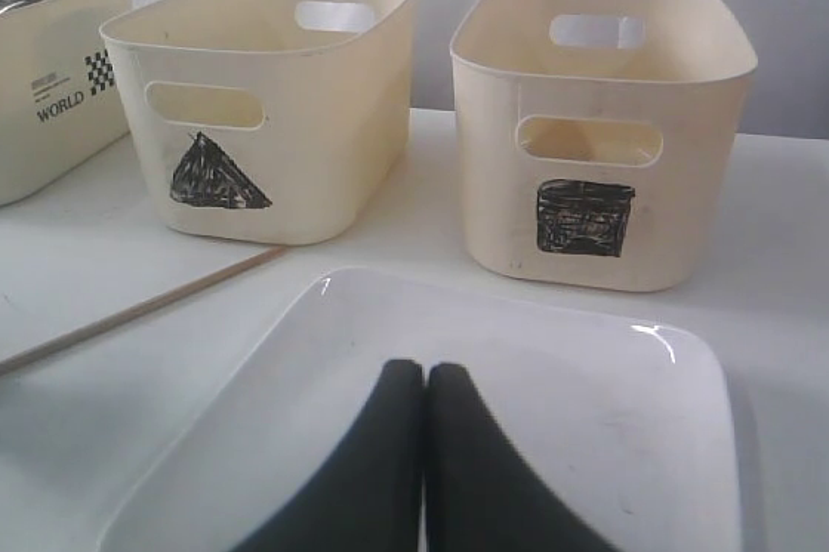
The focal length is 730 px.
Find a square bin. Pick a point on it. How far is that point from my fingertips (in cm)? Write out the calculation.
Where the fingertips would meet: at (421, 411), depth ≈ 12.0 cm
Square bin: at (693, 187), depth ≈ 39.9 cm
Forward = object depth - fingertip depth = 39.9 - 12.0 = 27.9 cm
Right of the fingertips ≈ 14.7 cm
Down from the fingertips ≈ -4.9 cm
Straight-line distance = sqrt(forward^2 + right^2 + down^2) = sqrt(27.9^2 + 14.7^2 + (-4.9)^2) = 31.9 cm
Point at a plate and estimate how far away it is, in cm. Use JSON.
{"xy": [545, 409], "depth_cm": 36.4}
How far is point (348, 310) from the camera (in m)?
0.439
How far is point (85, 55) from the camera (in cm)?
62.3
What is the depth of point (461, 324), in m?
0.426
